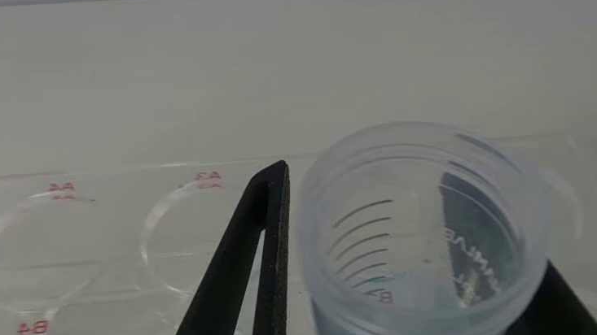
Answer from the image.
closest to cam between the spot at 559,152 and the spot at 169,1? spot at 559,152
Can you tell how far the spot at 193,59 is from the camera? In centimetres, please. 26.0
Please verify whether the lens is less than 17 centimetres from the spot at 534,58. Answer yes or no. No
What's the camera's distance to the spot at 177,190? In centimetres, please. 21.4
distance from camera to the spot at 564,193? In centimetres, please. 21.0
Depth to the spot at 143,144, please. In centimetres, please. 22.9
